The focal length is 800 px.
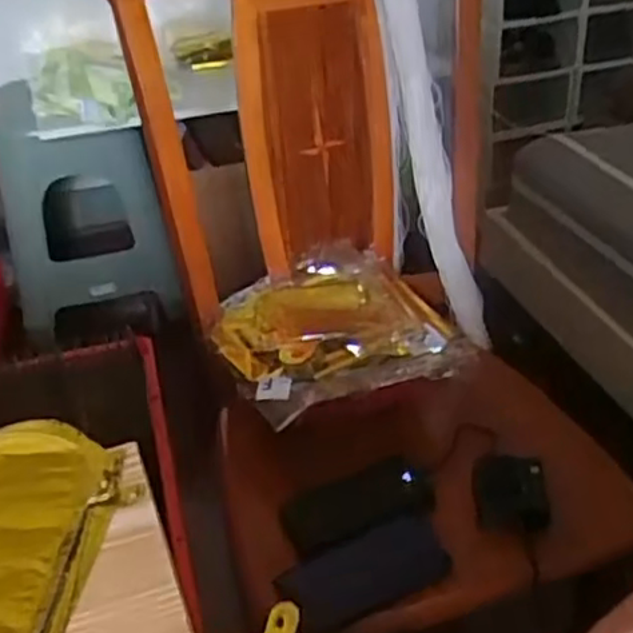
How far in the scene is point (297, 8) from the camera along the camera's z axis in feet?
3.204

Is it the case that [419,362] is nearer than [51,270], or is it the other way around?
[419,362]

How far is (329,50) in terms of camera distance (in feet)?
3.323

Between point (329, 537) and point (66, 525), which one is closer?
point (66, 525)

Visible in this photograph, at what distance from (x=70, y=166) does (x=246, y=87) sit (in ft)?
2.899

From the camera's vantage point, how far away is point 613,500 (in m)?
1.039

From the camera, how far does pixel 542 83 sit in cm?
239.4

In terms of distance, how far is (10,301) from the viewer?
199.9 cm

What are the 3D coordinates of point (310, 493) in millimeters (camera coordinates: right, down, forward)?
(-6, 193, 870)

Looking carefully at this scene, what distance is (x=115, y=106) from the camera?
1.658 m

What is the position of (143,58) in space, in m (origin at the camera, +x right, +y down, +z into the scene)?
(-0.192, -0.288, 0.904)

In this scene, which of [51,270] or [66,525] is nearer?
[66,525]

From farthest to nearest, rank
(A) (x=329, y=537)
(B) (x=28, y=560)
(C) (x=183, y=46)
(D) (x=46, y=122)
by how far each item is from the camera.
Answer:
(C) (x=183, y=46) > (D) (x=46, y=122) > (A) (x=329, y=537) > (B) (x=28, y=560)

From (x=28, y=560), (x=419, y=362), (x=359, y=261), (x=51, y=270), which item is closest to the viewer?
(x=28, y=560)

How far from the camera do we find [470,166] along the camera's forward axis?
1103 millimetres

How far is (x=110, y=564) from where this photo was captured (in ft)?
1.338

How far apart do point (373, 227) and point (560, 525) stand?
0.499 metres

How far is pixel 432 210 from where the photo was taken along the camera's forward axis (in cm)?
109.9

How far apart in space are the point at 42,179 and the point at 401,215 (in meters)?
0.982

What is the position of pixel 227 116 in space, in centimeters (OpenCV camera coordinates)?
(-19.4, -43.8, 177.7)

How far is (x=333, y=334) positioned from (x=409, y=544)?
0.853 ft

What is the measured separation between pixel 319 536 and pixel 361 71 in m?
0.591

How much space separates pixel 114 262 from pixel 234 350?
1.041 metres
